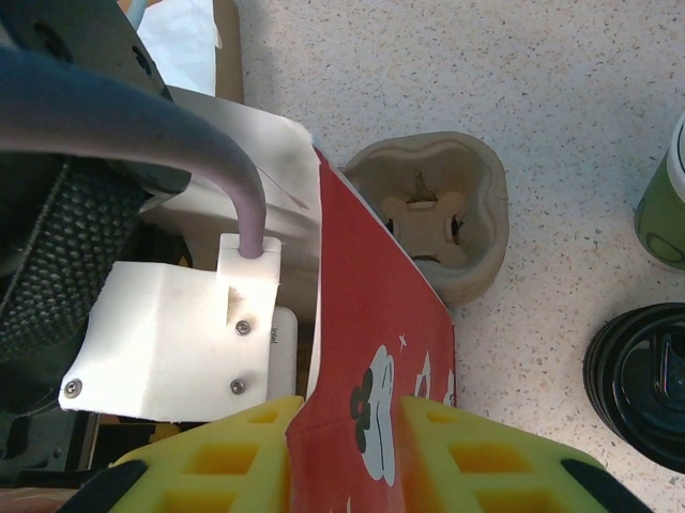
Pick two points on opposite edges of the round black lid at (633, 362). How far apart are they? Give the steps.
Physical size: about 7.8 cm
Opposite edges: (633, 310), (633, 447)
Apparent size = 447 - 310 = 137 px
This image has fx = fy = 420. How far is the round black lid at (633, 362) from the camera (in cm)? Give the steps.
Depth = focal length * physical size / apparent size = 420 * 7.8 / 137 = 23.9 cm
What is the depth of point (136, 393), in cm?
13.3
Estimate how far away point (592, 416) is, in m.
0.28
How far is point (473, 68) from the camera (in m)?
0.38
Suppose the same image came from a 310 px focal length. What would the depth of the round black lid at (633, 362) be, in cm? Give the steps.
Depth = focal length * physical size / apparent size = 310 * 7.8 / 137 = 17.6 cm
